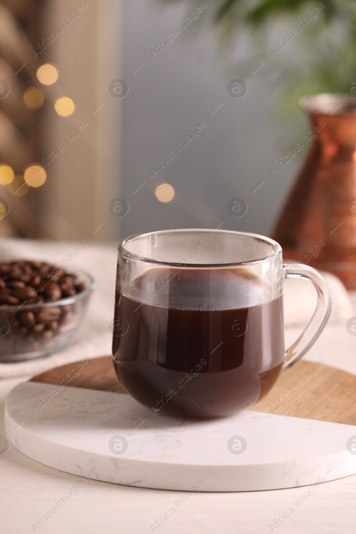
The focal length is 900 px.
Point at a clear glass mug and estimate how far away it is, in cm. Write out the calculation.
Location: (205, 320)
Edges: (112, 345), (327, 284)
Size in the image = sqrt((327 - 112)^2 + (345 - 284)^2) = 223 px
True size ≈ 11.1 cm
Distance from the camera = focal length * true size / size in the image = 900 * 11.1 / 223 = 44.8 cm
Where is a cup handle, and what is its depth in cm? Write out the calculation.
Location: (317, 313)
Edges: (291, 366), (312, 267)
Size in the image = sqrt((312 - 291)^2 + (366 - 267)^2) = 101 px
True size ≈ 5.5 cm
Distance from the camera = focal length * true size / size in the image = 900 * 5.5 / 101 = 49.0 cm
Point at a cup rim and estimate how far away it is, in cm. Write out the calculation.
Location: (191, 265)
Edges: (117, 249), (280, 249)
Size in the image = 280 - 117 = 163 px
True size ≈ 8.3 cm
Distance from the camera = focal length * true size / size in the image = 900 * 8.3 / 163 = 45.8 cm
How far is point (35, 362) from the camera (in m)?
0.56
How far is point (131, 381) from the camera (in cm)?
46.1
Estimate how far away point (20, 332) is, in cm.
54.7
